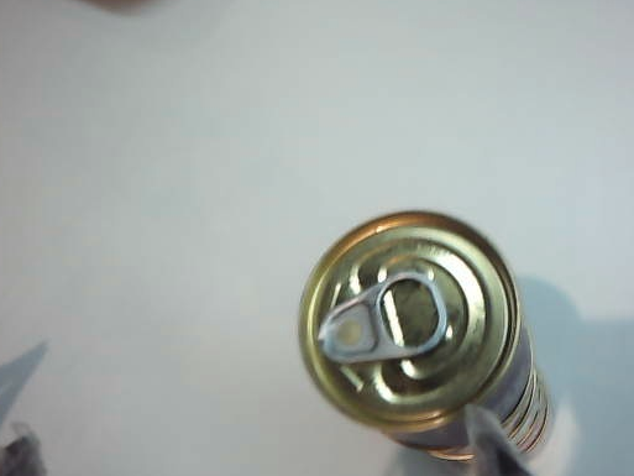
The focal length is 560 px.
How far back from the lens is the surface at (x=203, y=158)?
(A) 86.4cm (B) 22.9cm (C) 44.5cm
C
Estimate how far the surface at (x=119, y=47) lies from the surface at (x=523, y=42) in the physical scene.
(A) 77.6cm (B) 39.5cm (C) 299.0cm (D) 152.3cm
B
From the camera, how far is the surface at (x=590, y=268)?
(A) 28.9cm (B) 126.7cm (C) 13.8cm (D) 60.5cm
A
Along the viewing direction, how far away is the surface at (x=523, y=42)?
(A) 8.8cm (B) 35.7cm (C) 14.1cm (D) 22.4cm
B
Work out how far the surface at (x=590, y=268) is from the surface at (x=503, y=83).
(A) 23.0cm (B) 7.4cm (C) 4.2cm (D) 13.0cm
D
